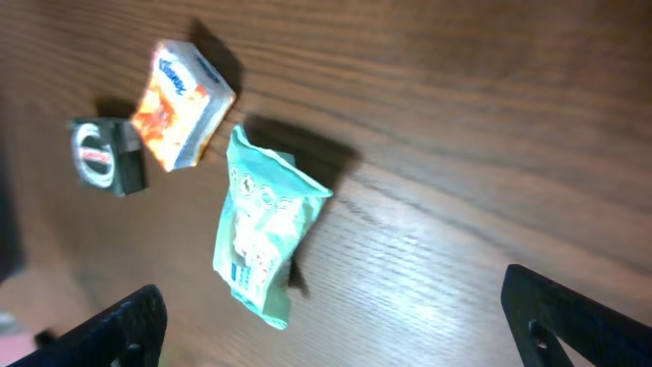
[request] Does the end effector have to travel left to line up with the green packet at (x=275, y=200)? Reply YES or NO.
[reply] YES
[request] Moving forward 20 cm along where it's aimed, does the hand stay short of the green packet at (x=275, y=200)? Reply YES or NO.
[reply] NO
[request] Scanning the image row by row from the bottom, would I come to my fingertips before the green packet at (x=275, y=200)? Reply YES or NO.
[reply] YES
